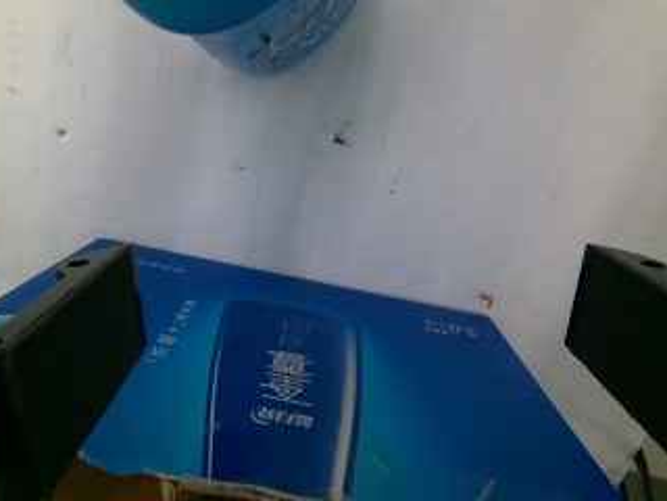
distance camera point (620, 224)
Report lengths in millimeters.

276 mm

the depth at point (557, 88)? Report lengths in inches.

9.8 in

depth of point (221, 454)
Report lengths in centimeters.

13.2 cm

